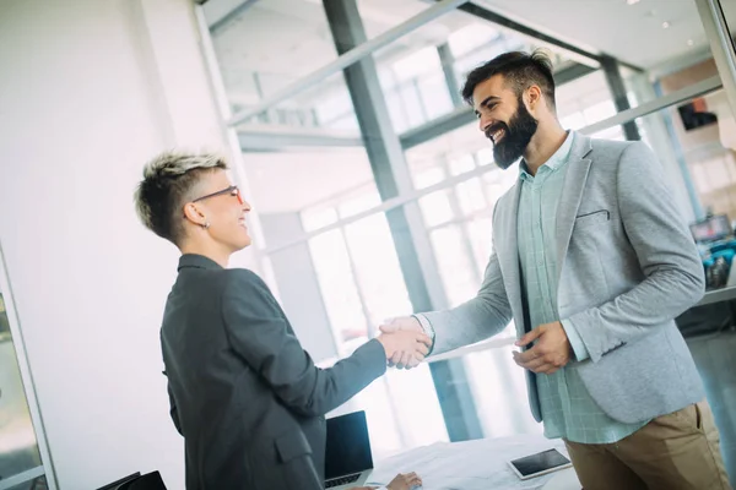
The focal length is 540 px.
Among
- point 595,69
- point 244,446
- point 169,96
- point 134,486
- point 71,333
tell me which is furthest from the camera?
point 169,96

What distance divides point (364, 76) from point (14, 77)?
6.97 ft

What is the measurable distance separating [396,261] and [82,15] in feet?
8.79

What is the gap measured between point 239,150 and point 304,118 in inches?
25.2

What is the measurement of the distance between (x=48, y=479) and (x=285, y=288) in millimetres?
1901

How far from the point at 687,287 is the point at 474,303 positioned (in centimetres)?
76

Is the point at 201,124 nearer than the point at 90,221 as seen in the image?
No

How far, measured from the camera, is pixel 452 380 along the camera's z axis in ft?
11.3

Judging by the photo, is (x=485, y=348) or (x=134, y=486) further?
(x=485, y=348)

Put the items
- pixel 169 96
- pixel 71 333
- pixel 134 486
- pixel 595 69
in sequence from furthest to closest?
pixel 169 96, pixel 71 333, pixel 595 69, pixel 134 486

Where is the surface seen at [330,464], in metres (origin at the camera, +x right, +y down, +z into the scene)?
(-0.16, 0.93, 2.27)

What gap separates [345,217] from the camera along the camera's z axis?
12.2 feet

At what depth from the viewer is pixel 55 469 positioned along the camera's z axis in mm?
2824

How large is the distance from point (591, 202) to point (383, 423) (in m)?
2.71

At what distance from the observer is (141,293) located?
3.43 meters

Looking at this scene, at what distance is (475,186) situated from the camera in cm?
306

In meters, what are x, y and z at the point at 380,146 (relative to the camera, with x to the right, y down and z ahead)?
(0.09, -0.65, 3.56)

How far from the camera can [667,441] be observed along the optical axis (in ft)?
4.35

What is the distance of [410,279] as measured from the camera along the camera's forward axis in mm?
3547

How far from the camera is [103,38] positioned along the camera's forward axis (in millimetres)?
3686

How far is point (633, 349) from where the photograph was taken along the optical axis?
1.38 metres

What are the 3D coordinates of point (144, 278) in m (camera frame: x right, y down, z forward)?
(-1.44, 0.22, 3.47)

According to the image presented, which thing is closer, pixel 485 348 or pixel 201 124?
pixel 485 348
